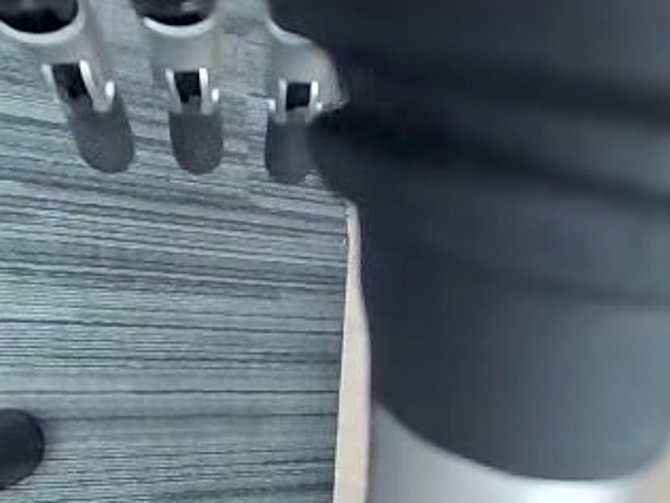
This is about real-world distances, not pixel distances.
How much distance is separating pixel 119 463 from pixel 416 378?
1.837 ft

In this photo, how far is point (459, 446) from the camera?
6.1 centimetres

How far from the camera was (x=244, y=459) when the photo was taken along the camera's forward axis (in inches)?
23.88

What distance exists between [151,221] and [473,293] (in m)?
0.597

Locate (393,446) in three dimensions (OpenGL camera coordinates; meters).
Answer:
(0.006, -0.020, -0.065)

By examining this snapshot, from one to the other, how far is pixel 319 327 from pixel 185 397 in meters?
0.161

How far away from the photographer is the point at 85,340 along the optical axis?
22.32 inches

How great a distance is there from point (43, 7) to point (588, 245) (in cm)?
8.8

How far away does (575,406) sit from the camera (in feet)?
0.182

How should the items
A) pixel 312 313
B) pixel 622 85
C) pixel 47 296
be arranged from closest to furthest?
1. pixel 622 85
2. pixel 47 296
3. pixel 312 313

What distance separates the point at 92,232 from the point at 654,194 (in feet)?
1.963

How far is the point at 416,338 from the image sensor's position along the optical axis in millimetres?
63

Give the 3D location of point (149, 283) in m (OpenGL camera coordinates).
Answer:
(-0.180, -0.031, -0.606)

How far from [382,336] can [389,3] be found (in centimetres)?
3.2

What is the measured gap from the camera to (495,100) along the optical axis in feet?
0.176

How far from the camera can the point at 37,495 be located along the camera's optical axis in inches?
20.41

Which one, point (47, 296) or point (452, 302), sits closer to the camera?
point (452, 302)

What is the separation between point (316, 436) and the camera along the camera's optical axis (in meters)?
0.647

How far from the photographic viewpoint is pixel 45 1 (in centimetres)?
9.6

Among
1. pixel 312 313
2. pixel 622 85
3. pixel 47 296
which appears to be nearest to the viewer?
pixel 622 85

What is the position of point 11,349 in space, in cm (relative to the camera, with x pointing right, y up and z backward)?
(-28.3, -8.5, -53.7)

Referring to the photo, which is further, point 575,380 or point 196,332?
point 196,332

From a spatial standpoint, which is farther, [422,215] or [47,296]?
[47,296]
